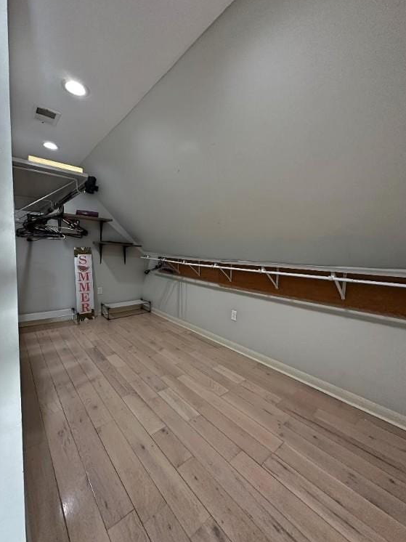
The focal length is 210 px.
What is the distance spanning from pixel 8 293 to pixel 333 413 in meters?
2.06

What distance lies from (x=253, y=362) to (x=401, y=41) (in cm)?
231

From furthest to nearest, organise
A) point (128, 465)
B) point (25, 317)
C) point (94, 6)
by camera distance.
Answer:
1. point (25, 317)
2. point (128, 465)
3. point (94, 6)

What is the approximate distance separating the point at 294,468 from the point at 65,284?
343 centimetres

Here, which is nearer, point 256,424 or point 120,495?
point 120,495

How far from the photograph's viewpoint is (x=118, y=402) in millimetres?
1588

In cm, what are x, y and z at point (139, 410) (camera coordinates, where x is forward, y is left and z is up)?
(151, 46, -100)

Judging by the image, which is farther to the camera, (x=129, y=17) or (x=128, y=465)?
(x=128, y=465)

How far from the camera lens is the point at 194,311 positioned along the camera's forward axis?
306cm

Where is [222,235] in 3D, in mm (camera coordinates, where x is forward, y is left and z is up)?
(2186, -202, 370)

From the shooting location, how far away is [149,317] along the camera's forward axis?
3548 millimetres

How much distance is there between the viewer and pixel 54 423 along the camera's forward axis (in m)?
1.38

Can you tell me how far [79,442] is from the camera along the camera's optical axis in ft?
4.11

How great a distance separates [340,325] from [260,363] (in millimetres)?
869

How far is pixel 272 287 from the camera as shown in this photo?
2.20m

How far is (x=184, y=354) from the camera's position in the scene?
2334 millimetres

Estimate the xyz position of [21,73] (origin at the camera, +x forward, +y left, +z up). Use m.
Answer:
(1.25, 1.08, 1.18)

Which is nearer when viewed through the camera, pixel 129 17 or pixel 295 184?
pixel 129 17

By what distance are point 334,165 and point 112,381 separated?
88.2 inches

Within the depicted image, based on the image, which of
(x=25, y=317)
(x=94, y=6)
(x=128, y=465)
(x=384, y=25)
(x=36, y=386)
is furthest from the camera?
(x=25, y=317)

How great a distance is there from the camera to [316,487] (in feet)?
3.50

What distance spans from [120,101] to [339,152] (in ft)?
4.78

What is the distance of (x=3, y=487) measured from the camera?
0.41 meters
